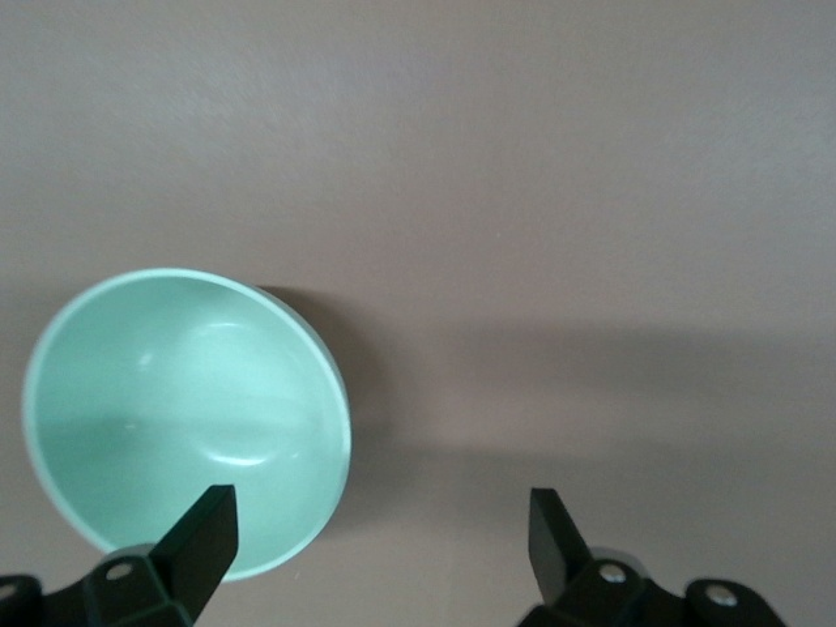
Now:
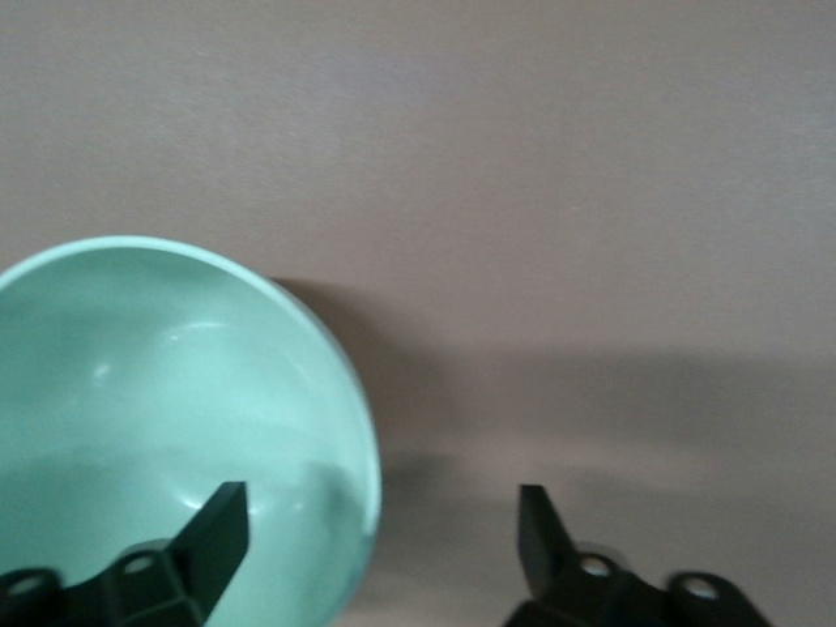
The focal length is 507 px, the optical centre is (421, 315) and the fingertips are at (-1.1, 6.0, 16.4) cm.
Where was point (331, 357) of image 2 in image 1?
[317, 348]
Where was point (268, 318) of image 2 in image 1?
[270, 319]
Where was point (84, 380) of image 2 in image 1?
[131, 366]
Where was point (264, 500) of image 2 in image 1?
[269, 453]
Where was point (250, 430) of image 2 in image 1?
[257, 401]
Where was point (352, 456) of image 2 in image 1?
[333, 421]
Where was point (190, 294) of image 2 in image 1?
[209, 302]
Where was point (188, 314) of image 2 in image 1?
[208, 316]
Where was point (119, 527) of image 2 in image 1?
[160, 475]
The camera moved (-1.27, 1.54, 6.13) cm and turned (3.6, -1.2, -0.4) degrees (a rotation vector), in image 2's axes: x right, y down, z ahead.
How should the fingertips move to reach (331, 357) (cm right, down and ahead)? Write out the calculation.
In image 1: (317, 348)
Lens distortion: small
Corrected for the turn = (317, 348) rotated by (-3.6, 1.2, 0.4) degrees = (327, 379)
Disparity in y = 379 - 357 = 22 px
Pixels from centre = 379 - 315 = 64 px
Depth = (focal length × move down - pixels from centre × move ahead) / disparity = (507 × 1.54 - 64 × 6.13) / 22 = (780.78 - 392.32) / 22 = 388.46 / 22 = 17.7 cm
Right of the camera = (x - centre x) × depth / focal length = (331 - 421) × 17.7 / 507 = -3.1 cm
Down from the camera = (y - centre y) × depth / focal length = (357 - 315) × 17.7 / 507 = 1.5 cm
From the fingertips = (right, down, depth) - fingertips = (-3.1, 1.5, 17.7) - (-1.1, 6.0, 16.4) = (-2.0, -4.5, 1.3) cm
Between the fingers? no
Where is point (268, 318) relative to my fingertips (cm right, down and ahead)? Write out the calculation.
In image 1: (270, 319)
Lens distortion: small
Corrected for the turn = (270, 319) rotated by (-3.6, 1.2, 0.4) degrees = (281, 350)
Disparity in y = 350 - 318 = 32 px
Pixels from centre = 350 - 315 = 35 px
Depth = (focal length × move down - pixels from centre × move ahead) / disparity = (507 × 1.54 - 35 × 6.13) / 32 = (780.78 - 214.55) / 32 = 566.23 / 32 = 17.7 cm
Right of the camera = (x - centre x) × depth / focal length = (268 - 421) × 17.7 / 507 = -5.3 cm
Down from the camera = (y - centre y) × depth / focal length = (318 - 315) × 17.7 / 507 = 0.1 cm
From the fingertips = (right, down, depth) - fingertips = (-5.3, 0.1, 17.7) - (-1.1, 6.0, 16.4) = (-4.2, -5.9, 1.3) cm
Between the fingers? no
